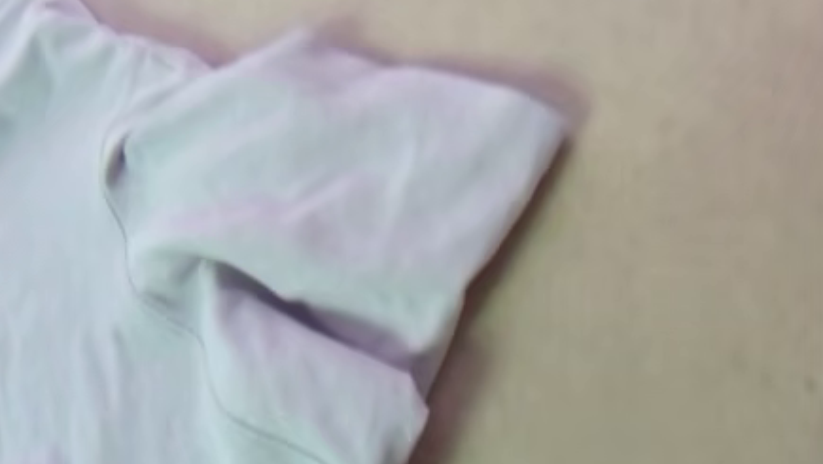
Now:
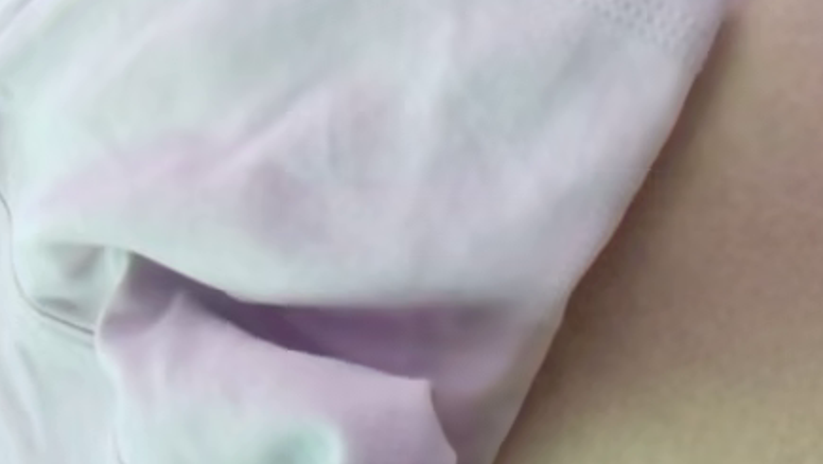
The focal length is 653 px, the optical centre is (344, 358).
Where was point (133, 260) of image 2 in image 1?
[220, 268]
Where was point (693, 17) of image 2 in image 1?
[541, 138]
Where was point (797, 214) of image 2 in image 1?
[605, 245]
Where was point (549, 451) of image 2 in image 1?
[461, 391]
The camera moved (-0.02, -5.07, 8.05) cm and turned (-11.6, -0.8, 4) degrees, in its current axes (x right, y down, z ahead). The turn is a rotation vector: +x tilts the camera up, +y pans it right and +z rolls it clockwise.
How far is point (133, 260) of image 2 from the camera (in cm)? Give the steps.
Match in image 1: (220, 268)
Lens distortion: too large to triangulate
Depth ~ 12.8 cm
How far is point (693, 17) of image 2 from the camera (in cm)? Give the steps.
Match in image 1: (541, 138)
Lens distortion: too large to triangulate
Depth ~ 8.3 cm
